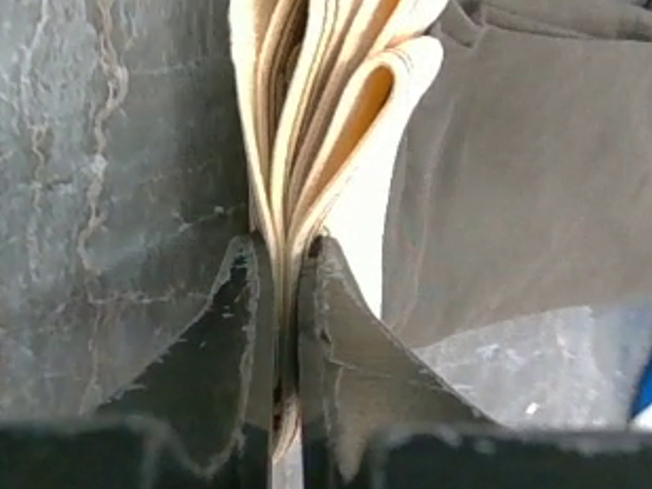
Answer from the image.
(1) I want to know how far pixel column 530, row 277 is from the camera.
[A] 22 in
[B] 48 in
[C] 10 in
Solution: [C]
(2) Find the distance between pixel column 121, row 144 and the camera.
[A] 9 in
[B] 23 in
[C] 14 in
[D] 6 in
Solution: [D]
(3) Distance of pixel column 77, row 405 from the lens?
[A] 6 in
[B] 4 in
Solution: [A]
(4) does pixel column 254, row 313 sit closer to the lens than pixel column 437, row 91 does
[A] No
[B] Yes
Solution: [B]
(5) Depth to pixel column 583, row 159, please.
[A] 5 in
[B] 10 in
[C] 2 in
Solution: [B]
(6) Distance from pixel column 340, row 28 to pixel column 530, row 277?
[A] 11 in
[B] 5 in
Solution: [B]
